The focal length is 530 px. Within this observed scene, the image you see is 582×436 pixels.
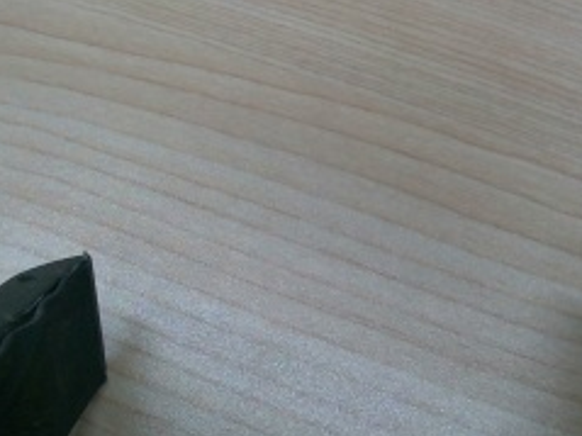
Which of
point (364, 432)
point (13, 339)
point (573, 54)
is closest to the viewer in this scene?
point (13, 339)

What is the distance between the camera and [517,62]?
0.425 ft

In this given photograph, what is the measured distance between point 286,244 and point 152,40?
0.223 feet

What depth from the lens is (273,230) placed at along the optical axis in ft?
0.361

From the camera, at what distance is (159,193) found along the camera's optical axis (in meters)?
0.116

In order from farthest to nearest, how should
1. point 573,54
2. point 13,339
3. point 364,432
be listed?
point 573,54 → point 364,432 → point 13,339

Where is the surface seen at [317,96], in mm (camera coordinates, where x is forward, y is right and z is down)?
(127, 7, -29)

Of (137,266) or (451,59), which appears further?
(451,59)

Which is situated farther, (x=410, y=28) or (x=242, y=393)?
(x=410, y=28)

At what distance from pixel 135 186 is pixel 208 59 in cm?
3.9

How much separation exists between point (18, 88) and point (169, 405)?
8.7 centimetres

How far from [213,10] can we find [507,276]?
0.326ft

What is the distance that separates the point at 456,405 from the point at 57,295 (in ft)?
0.224

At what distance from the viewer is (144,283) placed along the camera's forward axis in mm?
106

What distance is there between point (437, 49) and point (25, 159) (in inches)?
3.97

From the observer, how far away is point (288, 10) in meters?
0.141

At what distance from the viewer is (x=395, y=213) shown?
0.111m

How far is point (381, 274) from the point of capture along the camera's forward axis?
0.104m

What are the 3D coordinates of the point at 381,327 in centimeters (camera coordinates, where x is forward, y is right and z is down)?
(9.9, 1.7, 2.1)

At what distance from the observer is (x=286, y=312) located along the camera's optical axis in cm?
10.2

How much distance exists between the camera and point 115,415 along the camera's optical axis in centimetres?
9.4

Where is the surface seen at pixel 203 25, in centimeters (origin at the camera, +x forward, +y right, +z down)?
(14.0, -2.2, -5.0)
